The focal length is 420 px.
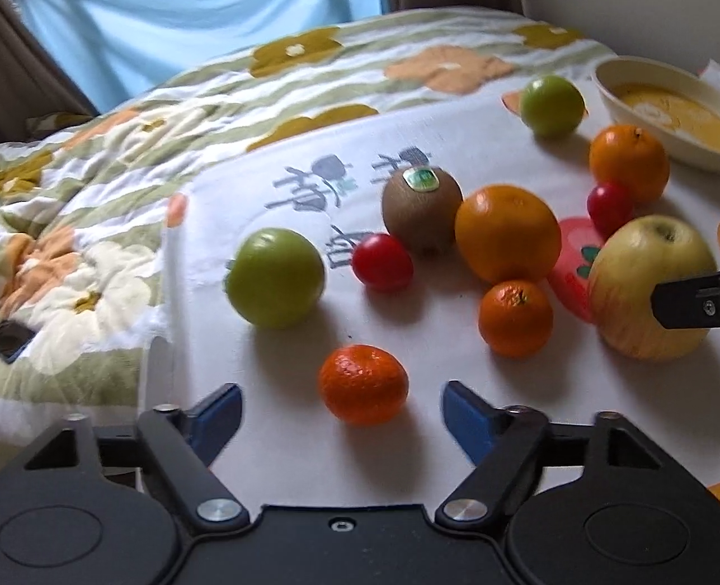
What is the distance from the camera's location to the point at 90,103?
124.8 cm

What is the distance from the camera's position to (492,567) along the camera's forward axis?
0.160 feet

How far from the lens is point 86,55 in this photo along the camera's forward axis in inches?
44.17

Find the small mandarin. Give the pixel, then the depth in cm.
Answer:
(363, 383), 17.0 cm

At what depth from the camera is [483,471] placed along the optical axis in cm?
7.4

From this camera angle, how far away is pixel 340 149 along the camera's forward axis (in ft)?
1.114

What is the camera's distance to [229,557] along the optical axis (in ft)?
0.164

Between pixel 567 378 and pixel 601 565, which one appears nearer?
pixel 601 565

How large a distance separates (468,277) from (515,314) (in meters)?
0.056

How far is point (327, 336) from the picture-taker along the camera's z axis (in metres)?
0.223

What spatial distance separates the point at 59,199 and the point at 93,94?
2.633ft

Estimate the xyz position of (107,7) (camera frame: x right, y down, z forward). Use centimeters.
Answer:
(-89.7, -103.6, 103.0)

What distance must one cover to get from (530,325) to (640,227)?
0.073m

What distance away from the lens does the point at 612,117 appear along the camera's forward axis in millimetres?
305

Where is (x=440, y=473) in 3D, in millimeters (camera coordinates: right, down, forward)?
(35, 79, 167)

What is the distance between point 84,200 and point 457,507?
38.38 inches

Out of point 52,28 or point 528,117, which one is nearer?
point 528,117

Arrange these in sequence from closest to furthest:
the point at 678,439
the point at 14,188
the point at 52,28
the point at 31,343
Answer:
the point at 678,439
the point at 31,343
the point at 14,188
the point at 52,28

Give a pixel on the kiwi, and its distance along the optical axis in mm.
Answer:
[422, 210], 227 mm
